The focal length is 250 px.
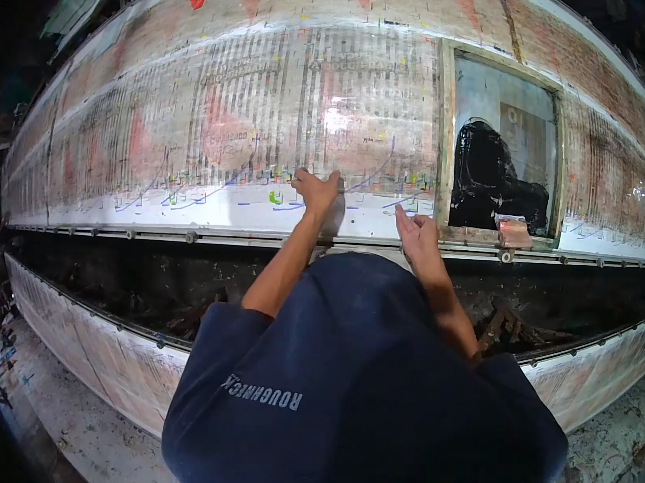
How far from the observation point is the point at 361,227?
2.055ft

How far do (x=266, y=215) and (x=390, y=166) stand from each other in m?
0.343

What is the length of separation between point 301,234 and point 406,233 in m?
0.248

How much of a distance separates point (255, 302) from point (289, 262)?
0.092 m

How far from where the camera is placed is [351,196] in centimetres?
61.5

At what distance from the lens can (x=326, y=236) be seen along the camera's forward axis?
2.036ft

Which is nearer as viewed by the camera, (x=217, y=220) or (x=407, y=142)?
(x=407, y=142)

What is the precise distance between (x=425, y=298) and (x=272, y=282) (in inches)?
10.61

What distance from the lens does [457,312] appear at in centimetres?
38.5

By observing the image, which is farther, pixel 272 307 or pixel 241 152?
pixel 241 152

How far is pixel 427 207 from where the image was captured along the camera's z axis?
23.34 inches

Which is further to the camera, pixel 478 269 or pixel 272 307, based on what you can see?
pixel 478 269

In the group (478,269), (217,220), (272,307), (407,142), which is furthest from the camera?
(478,269)

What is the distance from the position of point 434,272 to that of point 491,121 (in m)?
0.466

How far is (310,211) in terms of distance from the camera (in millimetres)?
475

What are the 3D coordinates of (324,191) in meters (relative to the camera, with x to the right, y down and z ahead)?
(0.003, -0.100, 0.490)

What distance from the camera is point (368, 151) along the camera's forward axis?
1.913 ft

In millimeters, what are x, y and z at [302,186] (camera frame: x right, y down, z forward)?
(-45, -120, 532)

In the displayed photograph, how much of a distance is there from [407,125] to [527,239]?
1.515 feet

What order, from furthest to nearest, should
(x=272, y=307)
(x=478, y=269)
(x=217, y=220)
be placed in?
(x=478, y=269)
(x=217, y=220)
(x=272, y=307)

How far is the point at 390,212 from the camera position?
0.604 metres

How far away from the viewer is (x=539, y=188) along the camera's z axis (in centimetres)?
51.8

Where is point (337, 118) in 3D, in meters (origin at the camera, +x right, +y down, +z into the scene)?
(0.031, -0.310, 0.569)
